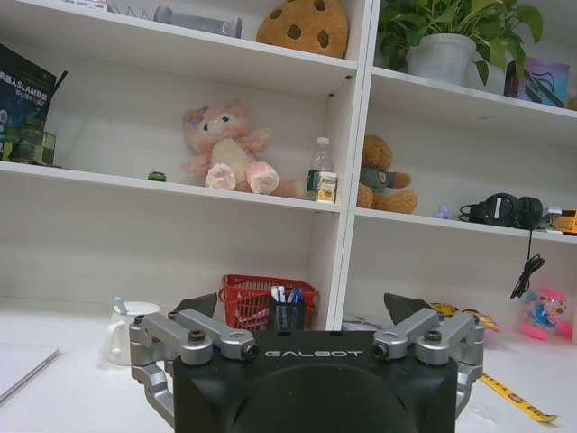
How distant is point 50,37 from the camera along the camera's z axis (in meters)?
0.848

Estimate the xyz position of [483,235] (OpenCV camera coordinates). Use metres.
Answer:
(0.672, 0.057, 1.180)

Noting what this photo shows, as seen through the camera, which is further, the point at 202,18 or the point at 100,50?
the point at 100,50

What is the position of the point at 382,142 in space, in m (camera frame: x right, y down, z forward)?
(0.285, -0.220, 1.020)

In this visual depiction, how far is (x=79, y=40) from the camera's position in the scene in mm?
845

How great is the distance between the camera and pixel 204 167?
927 mm

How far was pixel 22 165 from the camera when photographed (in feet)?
2.343

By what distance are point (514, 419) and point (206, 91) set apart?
1.026m

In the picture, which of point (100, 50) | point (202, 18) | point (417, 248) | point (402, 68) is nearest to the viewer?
point (202, 18)

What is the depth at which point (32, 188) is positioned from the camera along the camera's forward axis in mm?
930

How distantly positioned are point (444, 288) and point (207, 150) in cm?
87.2

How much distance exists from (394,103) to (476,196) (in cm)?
44.7

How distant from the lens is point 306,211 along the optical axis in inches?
41.86

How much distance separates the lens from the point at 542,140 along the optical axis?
3.912ft

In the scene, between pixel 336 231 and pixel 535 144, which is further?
pixel 535 144

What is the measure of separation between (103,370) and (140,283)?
0.404 metres

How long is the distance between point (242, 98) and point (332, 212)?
442mm

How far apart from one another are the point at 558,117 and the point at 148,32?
1.091 metres

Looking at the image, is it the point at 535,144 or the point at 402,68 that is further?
the point at 535,144

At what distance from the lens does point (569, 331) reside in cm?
122.2

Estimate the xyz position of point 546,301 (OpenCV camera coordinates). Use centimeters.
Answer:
(86.2, 27.3, 114.6)

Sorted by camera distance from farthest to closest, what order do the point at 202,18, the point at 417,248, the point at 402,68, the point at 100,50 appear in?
the point at 417,248 > the point at 402,68 > the point at 100,50 > the point at 202,18

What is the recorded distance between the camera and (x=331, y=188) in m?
0.880
